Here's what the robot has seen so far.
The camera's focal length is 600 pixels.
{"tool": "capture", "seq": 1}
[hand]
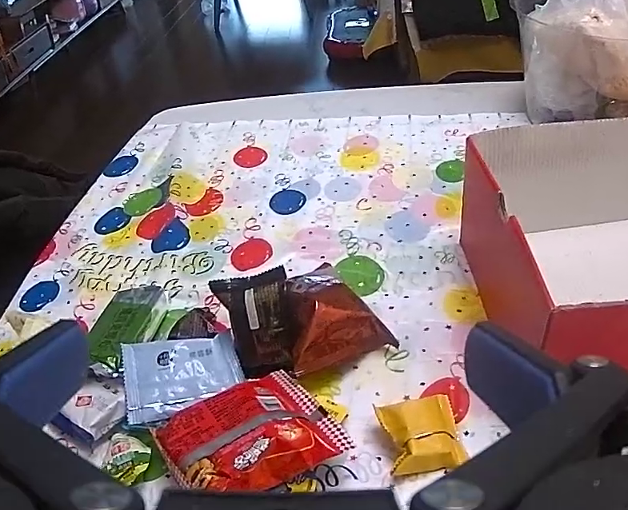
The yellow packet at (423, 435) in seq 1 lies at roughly 34.4 cm from the camera.
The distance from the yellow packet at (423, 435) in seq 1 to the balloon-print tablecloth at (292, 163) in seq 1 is 37.6 cm.
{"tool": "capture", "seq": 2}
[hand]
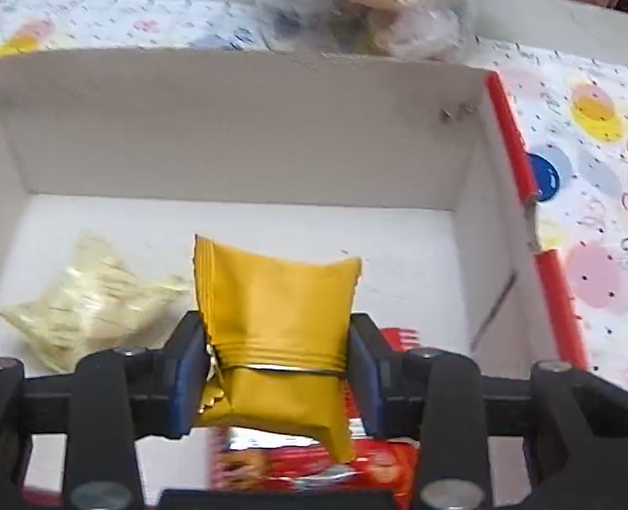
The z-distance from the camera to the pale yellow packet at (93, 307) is 25.4 cm.
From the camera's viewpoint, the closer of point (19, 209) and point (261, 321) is point (261, 321).
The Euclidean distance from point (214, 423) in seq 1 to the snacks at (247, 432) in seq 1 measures 2.7 cm.
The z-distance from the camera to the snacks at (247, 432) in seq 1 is 33.0 cm.
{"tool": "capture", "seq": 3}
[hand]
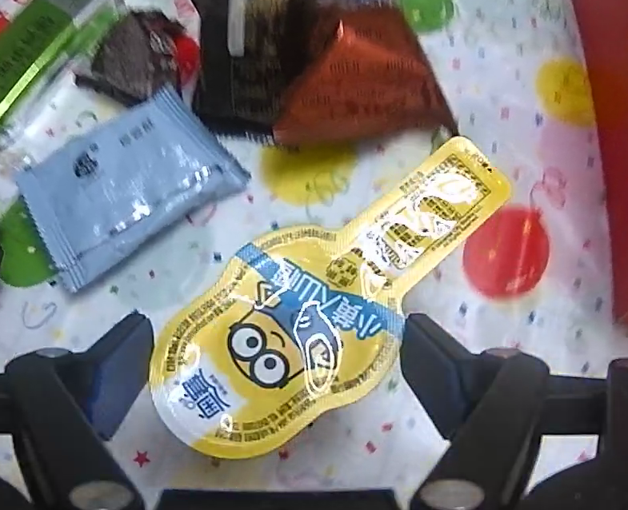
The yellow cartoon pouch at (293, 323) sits 13.7 cm from the camera.
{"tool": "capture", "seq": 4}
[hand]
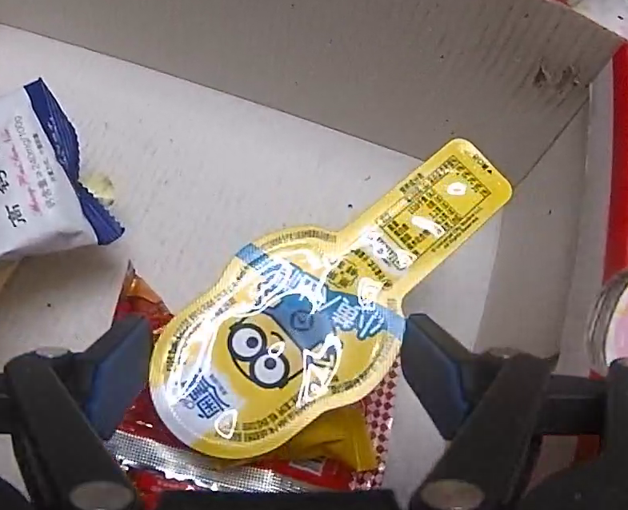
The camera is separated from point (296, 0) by 19.9 cm.
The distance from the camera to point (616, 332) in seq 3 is 21.4 cm.
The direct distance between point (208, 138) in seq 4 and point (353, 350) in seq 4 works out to 14.1 cm.
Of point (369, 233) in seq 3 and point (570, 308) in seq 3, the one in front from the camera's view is point (369, 233) in seq 3.
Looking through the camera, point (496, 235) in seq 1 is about 39.6 cm away.
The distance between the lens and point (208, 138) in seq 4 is 24.6 cm.
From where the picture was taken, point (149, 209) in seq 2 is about 34.2 cm away.
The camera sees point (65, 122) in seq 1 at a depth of 246.4 cm.
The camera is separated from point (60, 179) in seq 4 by 17.8 cm.
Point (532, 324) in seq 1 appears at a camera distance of 32.5 cm.
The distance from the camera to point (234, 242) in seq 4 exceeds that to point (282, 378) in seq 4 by 9.9 cm.
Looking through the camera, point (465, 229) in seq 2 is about 32.2 cm away.
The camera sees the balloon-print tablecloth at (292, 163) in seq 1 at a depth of 64.4 cm.
